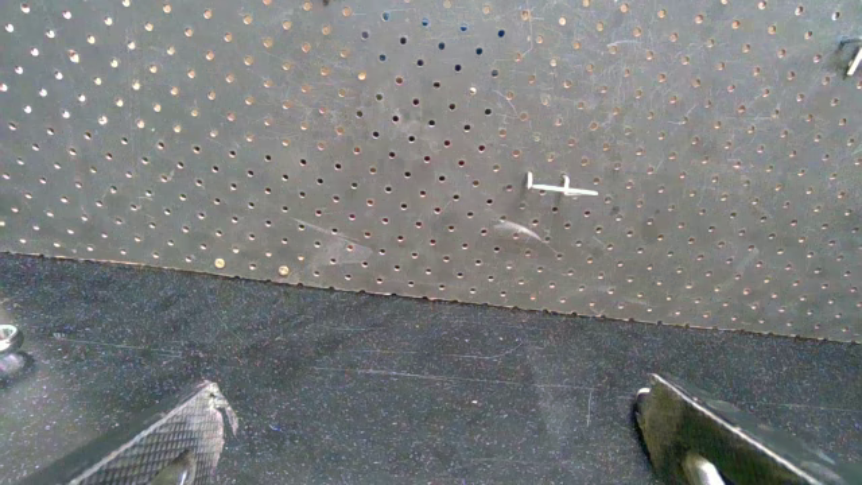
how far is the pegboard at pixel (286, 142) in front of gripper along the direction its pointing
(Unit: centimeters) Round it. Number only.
25
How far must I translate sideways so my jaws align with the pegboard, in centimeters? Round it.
left: 12
